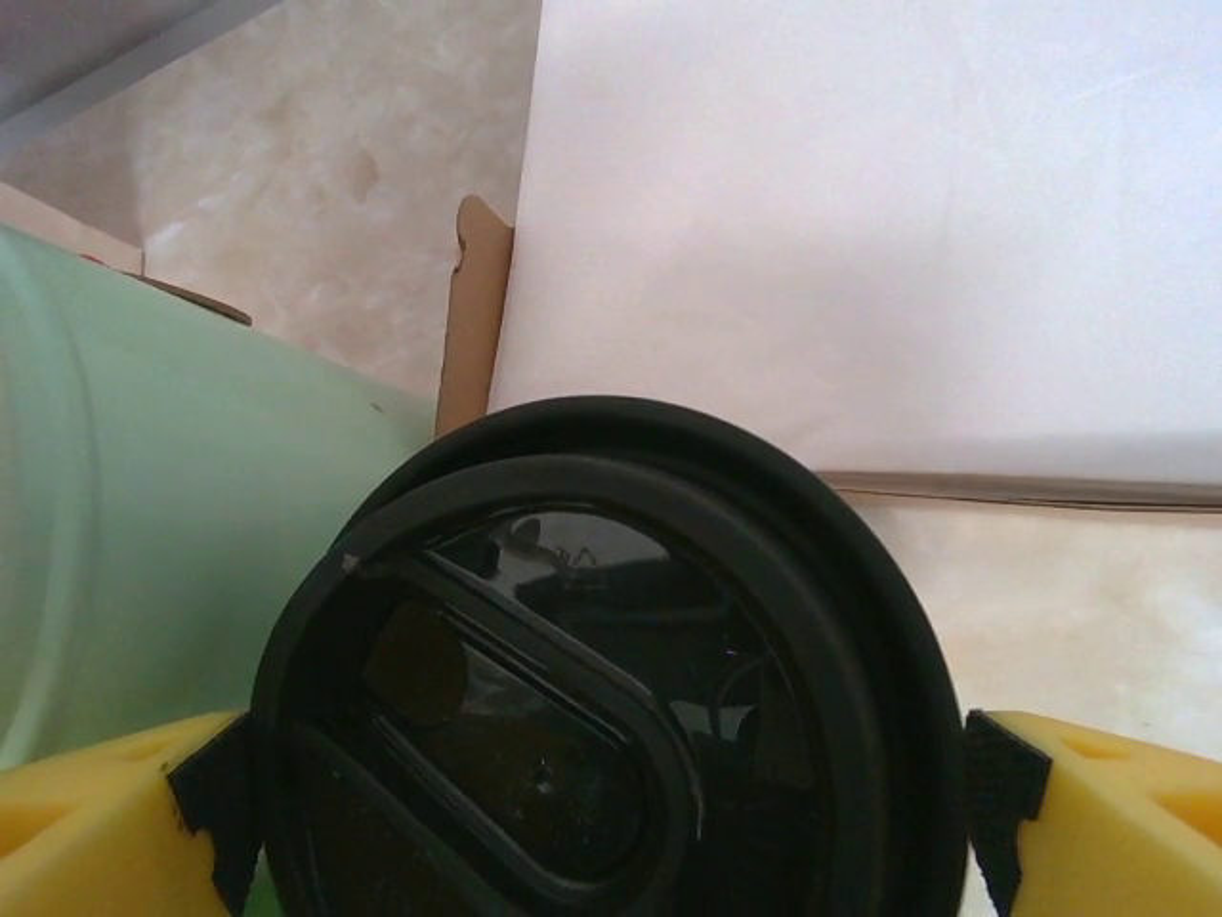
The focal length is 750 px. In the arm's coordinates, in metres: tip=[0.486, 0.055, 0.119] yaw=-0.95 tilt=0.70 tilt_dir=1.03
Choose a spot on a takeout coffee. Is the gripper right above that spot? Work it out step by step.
Takeout coffee: at (594, 671)
Where the gripper would land: (616, 750)
Gap right in the image ≈ 0.003 m
Gap up in the image ≈ 0.011 m
Image right, in the arm's axes = (cos(yaw), sin(yaw)) = (cos(-0.95), sin(-0.95)) = (0.582, -0.813)
Image up, in the arm's axes = (-sin(yaw), cos(yaw)) = (0.813, 0.582)
Move = gap right × image right + gap up × image up = 0.003 × (0.582, -0.813) + 0.011 × (0.813, 0.582) = (0.011, 0.004) m
Target = tip + move = (0.486, 0.055) + (0.011, 0.004) = (0.497, 0.059) m
Length of the move = √(0.011² + 0.004²) = 0.012 m
Lined up (within 0.02 m)? 0.012 < 0.02, so yes
